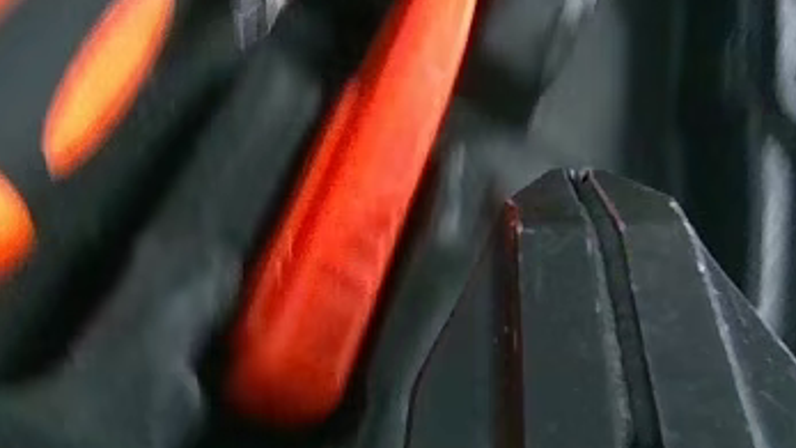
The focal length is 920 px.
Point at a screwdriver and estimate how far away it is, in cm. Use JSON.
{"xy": [313, 290], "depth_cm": 10.2}
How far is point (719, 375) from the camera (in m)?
0.06
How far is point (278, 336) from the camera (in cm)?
9.8
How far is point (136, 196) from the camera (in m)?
0.10
